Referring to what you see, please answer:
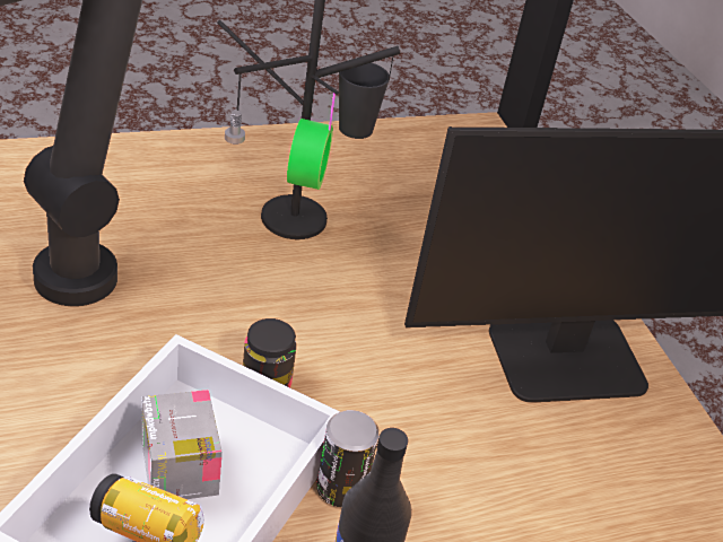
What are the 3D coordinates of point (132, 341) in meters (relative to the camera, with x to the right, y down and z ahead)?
(-0.330, 0.102, 1.551)

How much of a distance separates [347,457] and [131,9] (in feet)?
2.056

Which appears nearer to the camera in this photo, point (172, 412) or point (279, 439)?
point (172, 412)

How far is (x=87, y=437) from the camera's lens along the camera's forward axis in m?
1.317

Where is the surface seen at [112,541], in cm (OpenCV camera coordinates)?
(-30.0, 32.6, 129.3)

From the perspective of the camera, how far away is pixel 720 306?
5.326 ft

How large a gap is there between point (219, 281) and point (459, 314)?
392 millimetres

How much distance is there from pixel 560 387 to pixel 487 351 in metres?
0.126

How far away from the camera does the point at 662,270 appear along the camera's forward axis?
1545mm

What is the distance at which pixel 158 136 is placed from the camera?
6.387 feet

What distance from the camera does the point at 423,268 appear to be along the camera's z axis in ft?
4.766

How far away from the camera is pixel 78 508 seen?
1.322 m

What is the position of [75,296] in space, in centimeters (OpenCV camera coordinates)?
(-41.8, 3.7, 157.1)

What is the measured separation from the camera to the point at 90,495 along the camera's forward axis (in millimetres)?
1339

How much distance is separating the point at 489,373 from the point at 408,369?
0.124 metres

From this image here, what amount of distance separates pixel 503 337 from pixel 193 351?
0.488 m

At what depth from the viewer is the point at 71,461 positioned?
4.275 feet

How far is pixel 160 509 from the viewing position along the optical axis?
120.6cm

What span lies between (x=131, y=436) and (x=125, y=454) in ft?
0.101
